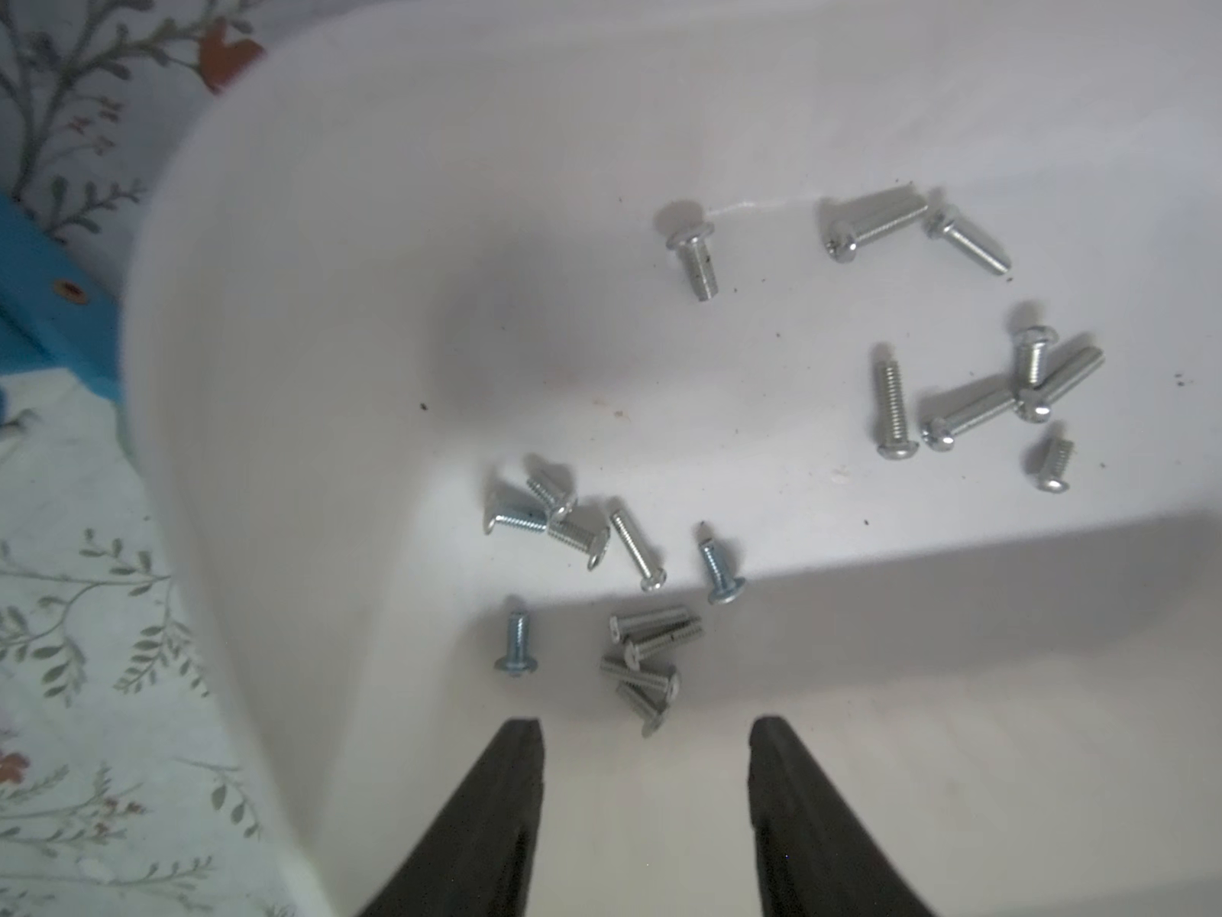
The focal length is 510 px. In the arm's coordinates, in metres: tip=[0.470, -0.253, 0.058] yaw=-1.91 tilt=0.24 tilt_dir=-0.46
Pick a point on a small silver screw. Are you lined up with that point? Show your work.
Small silver screw: pixel (896, 447)
Spot straight below the gripper: (650, 605)
Gap right in the picture ≈ 0.063 m
Gap up in the picture ≈ 0.042 m
Picture right, in the arm's axes = (cos(yaw), sin(yaw)) = (cos(-1.91), sin(-1.91)) = (-0.333, -0.943)
Picture up, in the arm's axes = (-sin(yaw), cos(yaw)) = (0.943, -0.333)
Move = gap right × picture right + gap up × picture up = 0.063 × (-0.333, -0.943) + 0.042 × (0.943, -0.333) = (0.019, -0.073) m
Target = tip + move = (0.470, -0.253) + (0.019, -0.073) = (0.489, -0.326) m
Distance to move = √(0.019² + (-0.073)²) = 0.075 m
Lined up (within 0.02 m)? 0.075 ≥ 0.02, so no
